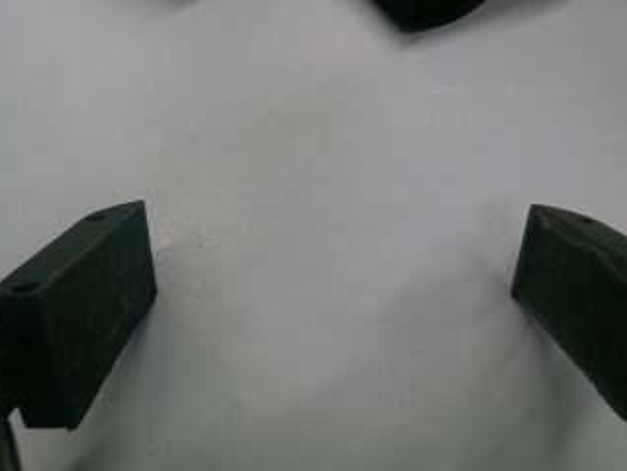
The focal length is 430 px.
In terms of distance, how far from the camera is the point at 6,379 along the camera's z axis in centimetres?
5.9

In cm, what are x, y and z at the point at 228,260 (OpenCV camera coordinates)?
(-2.1, 0.6, 10.4)

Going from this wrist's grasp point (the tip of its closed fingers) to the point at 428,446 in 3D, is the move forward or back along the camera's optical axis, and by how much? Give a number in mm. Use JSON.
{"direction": "back", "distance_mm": 24}

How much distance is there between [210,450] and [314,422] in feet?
0.072

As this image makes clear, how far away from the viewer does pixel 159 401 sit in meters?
0.089

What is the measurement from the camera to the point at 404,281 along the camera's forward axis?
10.3 centimetres

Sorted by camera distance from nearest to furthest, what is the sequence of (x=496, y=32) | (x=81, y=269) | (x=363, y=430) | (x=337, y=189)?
(x=81, y=269), (x=363, y=430), (x=337, y=189), (x=496, y=32)

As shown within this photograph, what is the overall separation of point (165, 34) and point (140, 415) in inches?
4.46

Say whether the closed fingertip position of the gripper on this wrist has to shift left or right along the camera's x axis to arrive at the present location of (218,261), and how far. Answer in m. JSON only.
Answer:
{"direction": "left", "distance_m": 0.032}

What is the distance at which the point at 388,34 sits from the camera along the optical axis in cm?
13.9

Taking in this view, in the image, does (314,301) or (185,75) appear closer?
(314,301)

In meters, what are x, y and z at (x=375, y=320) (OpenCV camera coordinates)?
(0.014, 0.020, 0.099)

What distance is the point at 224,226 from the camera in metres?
0.108

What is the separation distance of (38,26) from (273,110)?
8.4 cm

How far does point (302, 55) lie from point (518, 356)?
10.4cm

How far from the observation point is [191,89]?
12.7 centimetres

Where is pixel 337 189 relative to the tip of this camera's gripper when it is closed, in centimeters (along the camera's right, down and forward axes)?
(-0.2, -1.4, 0.2)

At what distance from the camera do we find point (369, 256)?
106 mm

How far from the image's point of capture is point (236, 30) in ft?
0.451

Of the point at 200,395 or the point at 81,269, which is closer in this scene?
the point at 81,269

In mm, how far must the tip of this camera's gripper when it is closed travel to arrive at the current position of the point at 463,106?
57

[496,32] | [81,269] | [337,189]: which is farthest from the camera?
[496,32]

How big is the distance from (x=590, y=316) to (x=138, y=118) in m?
0.118

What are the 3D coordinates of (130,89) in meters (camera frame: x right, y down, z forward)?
(-0.055, -0.044, 0.126)

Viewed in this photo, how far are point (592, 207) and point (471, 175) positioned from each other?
0.033 metres

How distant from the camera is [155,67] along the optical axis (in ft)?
0.425
